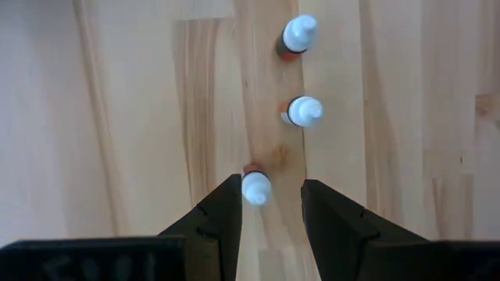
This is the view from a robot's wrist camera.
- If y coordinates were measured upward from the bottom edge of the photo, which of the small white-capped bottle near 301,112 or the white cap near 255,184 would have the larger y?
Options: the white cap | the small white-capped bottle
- the small white-capped bottle
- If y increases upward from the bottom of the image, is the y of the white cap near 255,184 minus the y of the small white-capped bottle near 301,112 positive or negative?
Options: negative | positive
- negative
